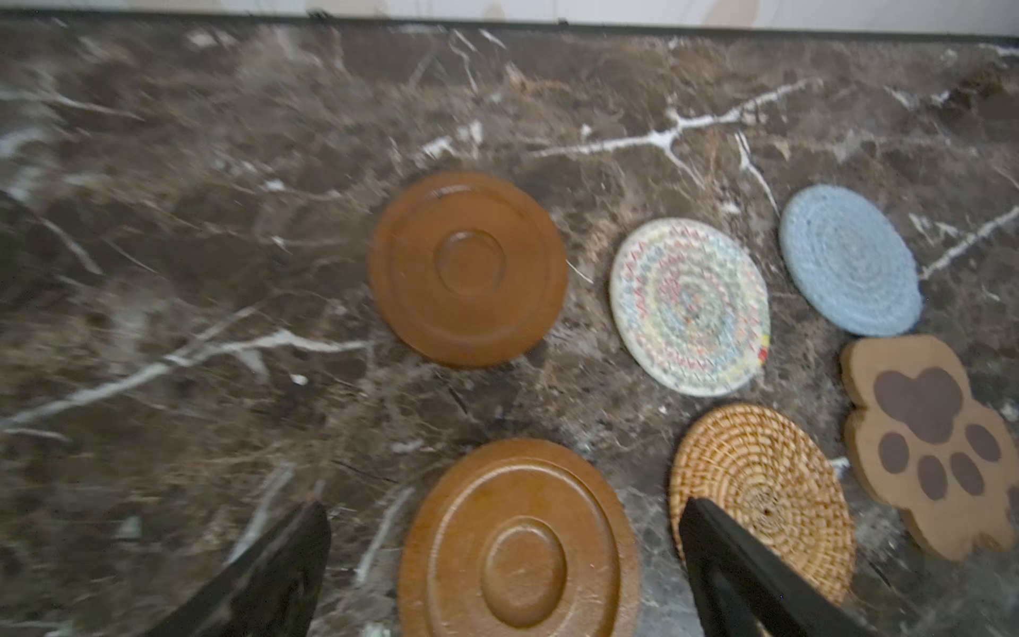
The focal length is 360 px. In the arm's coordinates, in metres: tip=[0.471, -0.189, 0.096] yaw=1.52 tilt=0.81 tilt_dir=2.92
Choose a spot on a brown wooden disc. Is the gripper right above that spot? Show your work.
Brown wooden disc: pixel (468, 255)
Going straight down, the gripper lands at: (473, 492)
Gap right in the image ≈ -0.005 m
Gap up in the image ≈ 0.116 m
Image right, in the arm's axes = (cos(yaw), sin(yaw)) = (cos(1.52), sin(1.52)) = (0.051, 0.999)
Image up, in the arm's axes = (-sin(yaw), cos(yaw)) = (-0.999, 0.051)
Move = gap right × image right + gap up × image up = -0.005 × (0.051, 0.999) + 0.116 × (-0.999, 0.051) = (-0.116, 0.001) m
Target = tip + move = (0.471, -0.189) + (-0.116, 0.001) = (0.355, -0.188) m
Length of the move = √((-0.116)² + 0.001²) = 0.116 m
Lined up (within 0.02 m)? 0.116 ≥ 0.02, so no
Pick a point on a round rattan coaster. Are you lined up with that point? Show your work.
Round rattan coaster: pixel (748, 463)
Going straight down, the gripper lands at: (473, 492)
Gap right in the image ≈ 0.152 m
Gap up in the image ≈ 0.011 m
Image right, in the arm's axes = (cos(yaw), sin(yaw)) = (cos(1.52), sin(1.52)) = (0.051, 0.999)
Image up, in the arm's axes = (-sin(yaw), cos(yaw)) = (-0.999, 0.051)
Move = gap right × image right + gap up × image up = 0.152 × (0.051, 0.999) + 0.011 × (-0.999, 0.051) = (-0.003, 0.152) m
Target = tip + move = (0.471, -0.189) + (-0.003, 0.152) = (0.468, -0.037) m
Length of the move = √((-0.003)² + 0.152²) = 0.152 m
Lined up (within 0.02 m)? 0.152 ≥ 0.02, so no
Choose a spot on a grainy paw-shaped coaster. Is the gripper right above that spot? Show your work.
Grainy paw-shaped coaster: pixel (925, 423)
Going straight down, the gripper lands at: (473, 492)
Gap right in the image ≈ 0.279 m
Gap up in the image ≈ 0.030 m
Image right, in the arm's axes = (cos(yaw), sin(yaw)) = (cos(1.52), sin(1.52)) = (0.051, 0.999)
Image up, in the arm's axes = (-sin(yaw), cos(yaw)) = (-0.999, 0.051)
Move = gap right × image right + gap up × image up = 0.279 × (0.051, 0.999) + 0.030 × (-0.999, 0.051) = (-0.016, 0.280) m
Target = tip + move = (0.471, -0.189) + (-0.016, 0.280) = (0.455, 0.091) m
Length of the move = √((-0.016)² + 0.280²) = 0.280 m
Lined up (within 0.02 m)? 0.280 ≥ 0.02, so no
